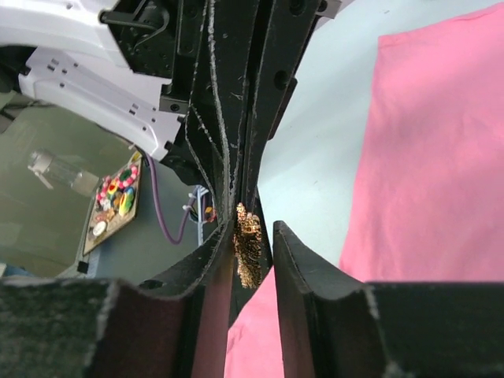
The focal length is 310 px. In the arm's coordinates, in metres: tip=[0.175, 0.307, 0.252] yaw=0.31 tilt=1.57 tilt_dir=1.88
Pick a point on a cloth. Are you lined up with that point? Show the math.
Cloth: pixel (428, 210)
Spot straight below the gripper: (253, 225)
Error right in the image: about 0.067 m
Error up in the image: about 0.109 m
Image right, in the arm's axes = (cos(yaw), sin(yaw)) = (cos(0.31), sin(0.31)) = (0.952, 0.305)
Image up, in the arm's axes = (-sin(yaw), cos(yaw)) = (-0.305, 0.952)
Move = error right * image right + error up * image up = 0.067 * (0.952, 0.305) + 0.109 * (-0.305, 0.952) = (0.031, 0.124) m
Goal = tip + move = (0.175, 0.307) + (0.031, 0.124) = (0.206, 0.431) m
Distance to move = sqrt(0.031^2 + 0.124^2) = 0.128 m
Lined up (within 0.02 m)? 0.128 >= 0.02, so no
